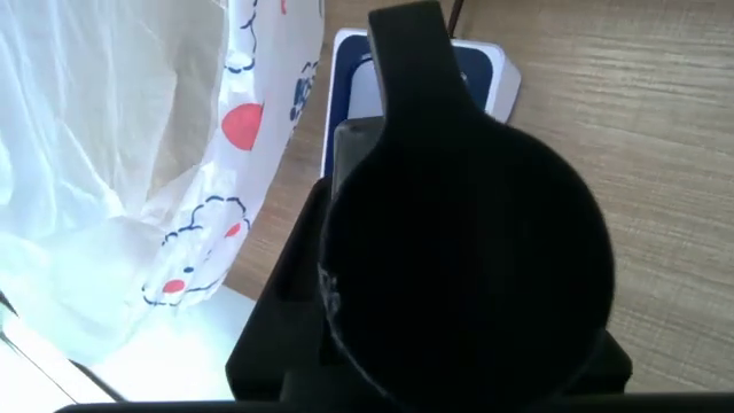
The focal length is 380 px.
Prompt: Is the camera more than 27 centimetres away from the spot at [536, 46]?
Options: Yes | No
Response: No

Prompt: Compute the norm of the vector from the spot at [690, 40] to the spot at [700, 176].
Options: 11.2 centimetres | 6.6 centimetres
Response: 6.6 centimetres

Prompt: What's the camera depth reading for the spot at [654, 59]?
Options: 47.8 centimetres | 29.9 centimetres | 76.6 centimetres | 18.6 centimetres
Response: 18.6 centimetres

